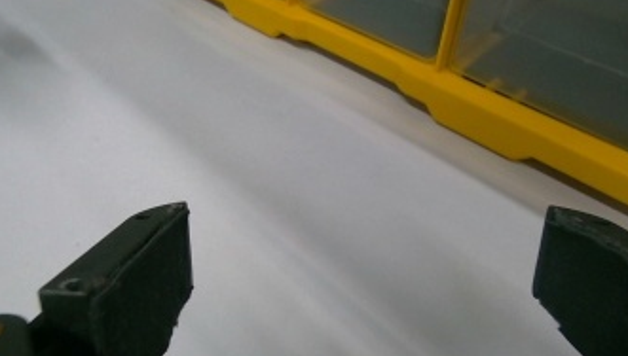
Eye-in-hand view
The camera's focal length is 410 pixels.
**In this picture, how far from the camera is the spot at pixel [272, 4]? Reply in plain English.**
Looks like 29.6 cm.

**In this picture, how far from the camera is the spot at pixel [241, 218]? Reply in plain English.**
Looks like 19.6 cm.

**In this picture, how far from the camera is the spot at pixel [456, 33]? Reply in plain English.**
Looks like 21.5 cm.

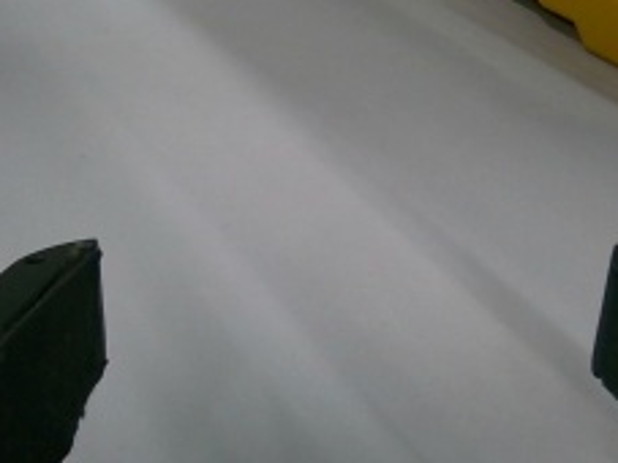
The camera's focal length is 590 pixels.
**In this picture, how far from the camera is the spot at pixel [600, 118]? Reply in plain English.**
Looks like 21.3 cm.

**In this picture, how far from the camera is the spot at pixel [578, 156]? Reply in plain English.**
Looks like 20.1 cm.

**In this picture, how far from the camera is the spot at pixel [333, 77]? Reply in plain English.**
Looks like 22.5 cm.

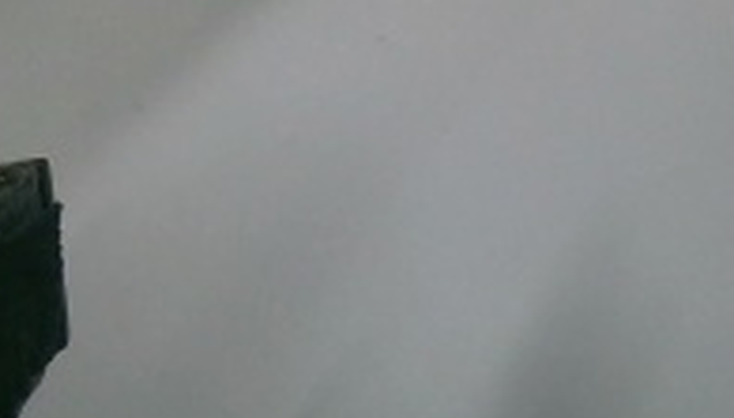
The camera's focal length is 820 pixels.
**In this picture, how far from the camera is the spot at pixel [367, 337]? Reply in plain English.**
Looks like 15.0 cm.

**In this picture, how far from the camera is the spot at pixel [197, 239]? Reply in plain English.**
Looks like 15.9 cm.

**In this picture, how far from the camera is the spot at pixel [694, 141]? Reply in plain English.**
Looks like 18.3 cm.

